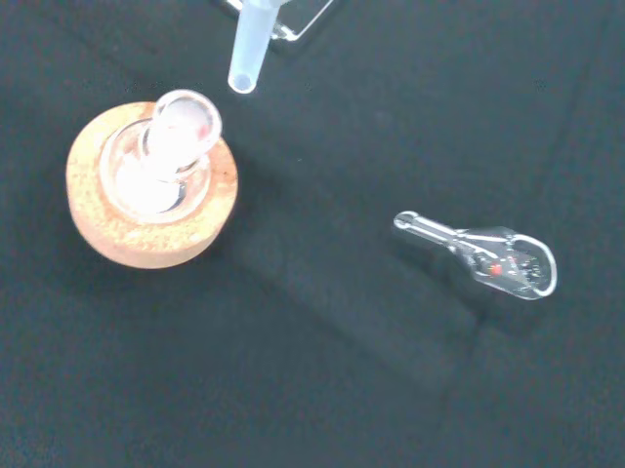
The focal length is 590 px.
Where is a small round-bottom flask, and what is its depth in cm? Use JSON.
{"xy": [152, 187], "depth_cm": 27.5}
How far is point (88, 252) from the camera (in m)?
0.29
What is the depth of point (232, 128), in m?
0.34
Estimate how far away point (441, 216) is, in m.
0.37
